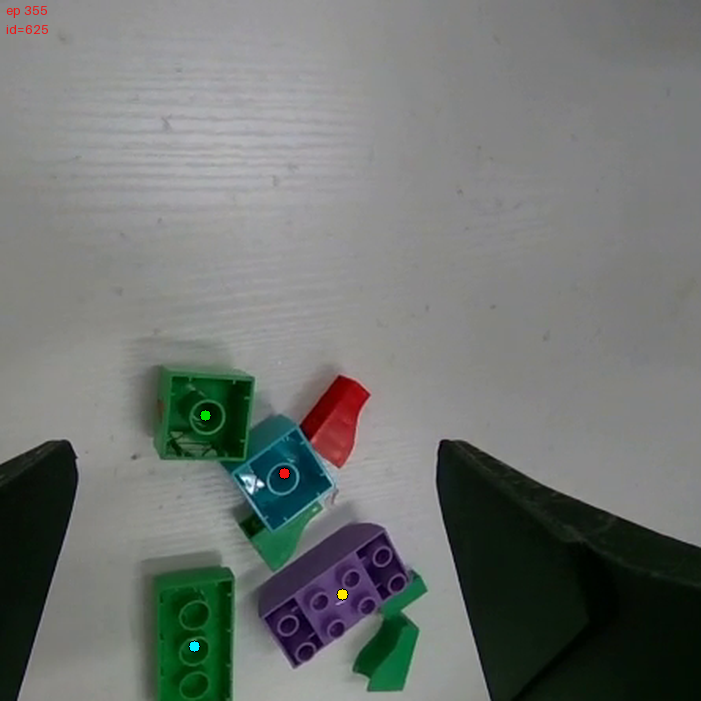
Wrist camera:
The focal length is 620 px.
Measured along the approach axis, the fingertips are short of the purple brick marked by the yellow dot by 13 mm.
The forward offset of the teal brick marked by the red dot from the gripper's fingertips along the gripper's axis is 44 mm.
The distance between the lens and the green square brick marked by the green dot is 226 mm.
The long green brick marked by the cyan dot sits 139 mm from the gripper's fingertips.
